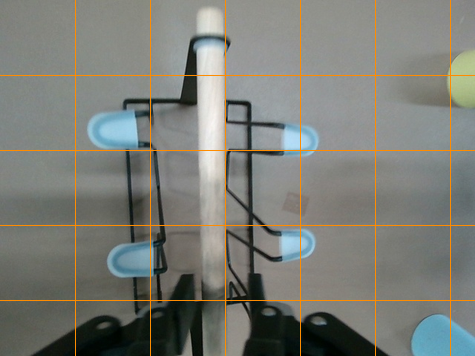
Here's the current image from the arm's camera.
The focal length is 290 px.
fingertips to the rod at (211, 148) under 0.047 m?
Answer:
no
